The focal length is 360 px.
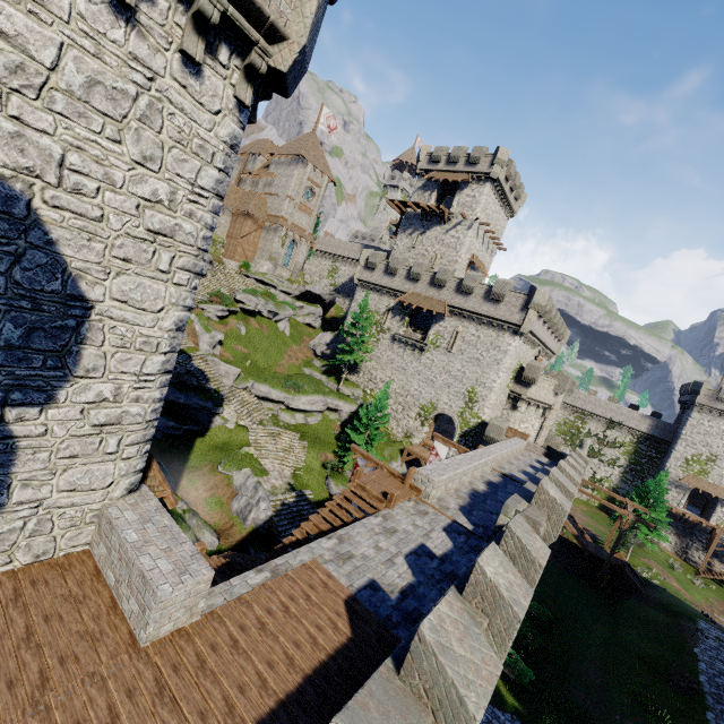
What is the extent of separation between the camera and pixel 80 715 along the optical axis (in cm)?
480

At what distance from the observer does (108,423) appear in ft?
22.1

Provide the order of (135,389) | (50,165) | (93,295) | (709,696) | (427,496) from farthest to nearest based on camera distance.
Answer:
(709,696) > (427,496) > (135,389) > (93,295) > (50,165)

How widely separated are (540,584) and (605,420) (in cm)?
3620

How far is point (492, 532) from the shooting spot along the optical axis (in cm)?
1333

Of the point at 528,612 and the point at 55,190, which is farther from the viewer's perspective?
the point at 528,612

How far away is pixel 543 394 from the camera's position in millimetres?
36031

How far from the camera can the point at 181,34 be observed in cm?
557

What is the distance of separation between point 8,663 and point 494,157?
48644mm

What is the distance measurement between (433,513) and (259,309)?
104 feet

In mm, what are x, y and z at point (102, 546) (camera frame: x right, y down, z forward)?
(-4992, 3557, 6961)

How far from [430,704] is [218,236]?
51.9m

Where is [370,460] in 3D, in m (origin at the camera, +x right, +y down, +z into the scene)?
(0.39, 4.56, 16.69)

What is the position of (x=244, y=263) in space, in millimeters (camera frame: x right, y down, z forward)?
(-15232, -12877, 47094)

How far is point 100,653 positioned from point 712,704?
3263 cm

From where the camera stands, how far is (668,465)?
5041cm

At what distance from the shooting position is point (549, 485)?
1407 centimetres

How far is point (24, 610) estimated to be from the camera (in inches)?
228

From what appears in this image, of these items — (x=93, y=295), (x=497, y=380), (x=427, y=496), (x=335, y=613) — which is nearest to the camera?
(x=93, y=295)

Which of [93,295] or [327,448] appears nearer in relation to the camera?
[93,295]

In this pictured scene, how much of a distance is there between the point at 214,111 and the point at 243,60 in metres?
1.05

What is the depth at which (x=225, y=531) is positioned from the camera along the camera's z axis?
73.6 ft

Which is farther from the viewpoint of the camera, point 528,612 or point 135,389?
point 528,612
